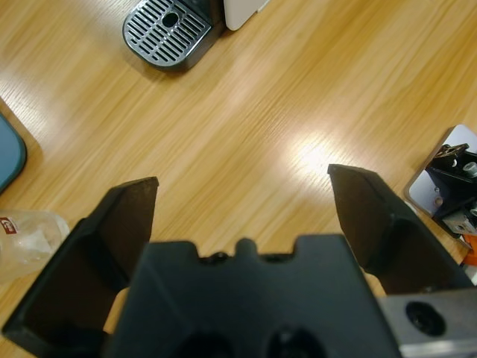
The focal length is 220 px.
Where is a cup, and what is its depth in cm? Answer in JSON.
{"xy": [29, 240], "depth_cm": 20.5}
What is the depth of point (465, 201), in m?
0.222
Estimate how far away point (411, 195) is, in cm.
25.1
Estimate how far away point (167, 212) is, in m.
0.259
